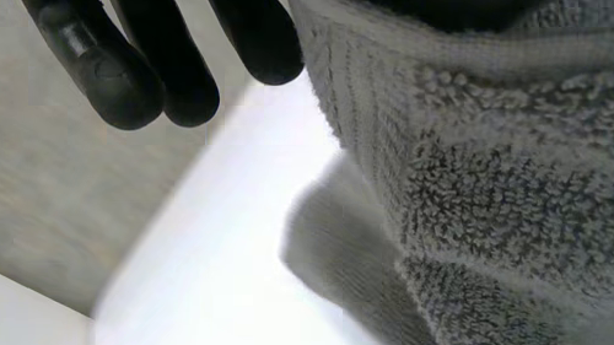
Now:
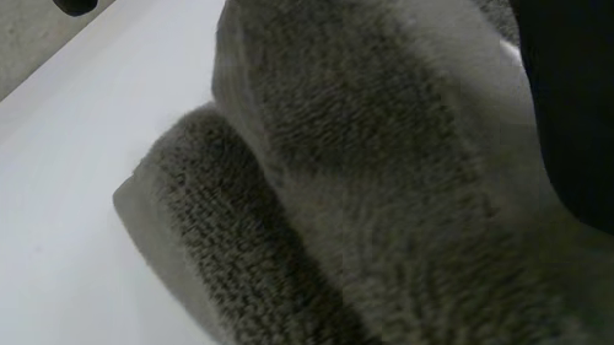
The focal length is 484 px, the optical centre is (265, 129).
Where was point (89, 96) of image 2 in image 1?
[288, 121]
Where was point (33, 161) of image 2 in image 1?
[264, 170]
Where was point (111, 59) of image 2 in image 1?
[295, 92]
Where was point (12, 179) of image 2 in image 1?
[253, 184]
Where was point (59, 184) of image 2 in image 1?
[291, 180]
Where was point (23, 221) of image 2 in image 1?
[274, 206]
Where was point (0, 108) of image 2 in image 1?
[216, 141]
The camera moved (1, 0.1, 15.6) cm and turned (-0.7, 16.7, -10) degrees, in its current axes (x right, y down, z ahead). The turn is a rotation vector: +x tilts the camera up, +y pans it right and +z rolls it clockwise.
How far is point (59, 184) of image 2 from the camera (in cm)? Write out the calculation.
In image 1: (291, 180)
Lens distortion: small
Corrected for the turn = (291, 180) rotated by (0.7, -16.7, 10) degrees = (139, 167)
Parallax in x = 139 − 59 = 80 px
Pixels from centre = 139 − 265 = -126 px
Depth = (focal length × move right − pixels from centre × move ahead) / parallax = (484 × 1 − (-126) × 15.6) / 80 = (484 − (-1965.6)) / 80 = 2449.6 / 80 = 30.6 cm
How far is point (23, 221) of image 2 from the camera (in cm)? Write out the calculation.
In image 1: (274, 206)
Lens distortion: small
Corrected for the turn = (274, 206) rotated by (0.7, -16.7, 10) degrees = (117, 191)
Parallax in x = 117 − 23 = 94 px
Pixels from centre = 117 − 265 = -148 px
Depth = (focal length × move right − pixels from centre × move ahead) / parallax = (484 × 1 − (-148) × 15.6) / 94 = (484 − (-2308.8)) / 94 = 2792.8 / 94 = 29.7 cm
